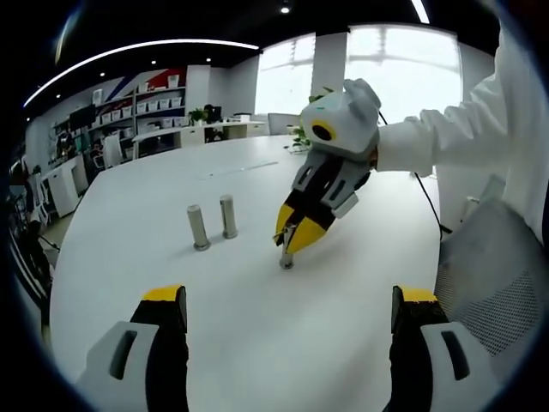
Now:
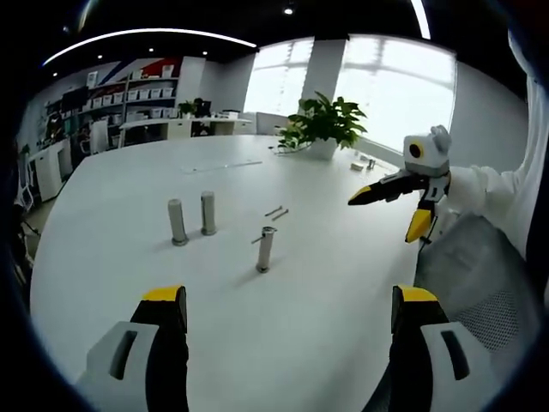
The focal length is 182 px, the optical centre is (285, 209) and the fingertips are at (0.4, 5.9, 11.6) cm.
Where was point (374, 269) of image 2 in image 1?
[396, 262]
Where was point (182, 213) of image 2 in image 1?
[202, 219]
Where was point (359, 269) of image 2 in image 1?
[382, 261]
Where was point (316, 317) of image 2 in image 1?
[341, 311]
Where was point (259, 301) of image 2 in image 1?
[284, 298]
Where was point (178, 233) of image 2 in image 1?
[200, 238]
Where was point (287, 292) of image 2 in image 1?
[312, 287]
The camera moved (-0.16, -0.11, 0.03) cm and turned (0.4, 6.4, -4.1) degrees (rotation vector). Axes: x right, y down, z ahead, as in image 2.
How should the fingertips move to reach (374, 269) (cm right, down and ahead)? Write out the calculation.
In image 1: (396, 262)
Lens distortion: too large to triangulate
Estimated depth ~ 26.0 cm
Right of the camera ~ 14.5 cm
Down from the camera ~ 9.9 cm
Offset = (right, down, depth) - fingertips = (14.5, 9.9, 26.0) - (0.4, 5.9, 11.6) = (14.1, 4.0, 14.4) cm
Is that point where the fingertips would close? no
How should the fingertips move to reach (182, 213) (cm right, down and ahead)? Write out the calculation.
In image 1: (202, 219)
Lens distortion: too large to triangulate
Estimated depth ~ 22.0 cm
Right of the camera ~ -14.1 cm
Down from the camera ~ 0.6 cm
Offset = (right, down, depth) - fingertips = (-14.1, 0.6, 22.0) - (0.4, 5.9, 11.6) = (-14.5, -5.3, 10.4) cm
Is that point where the fingertips would close? no
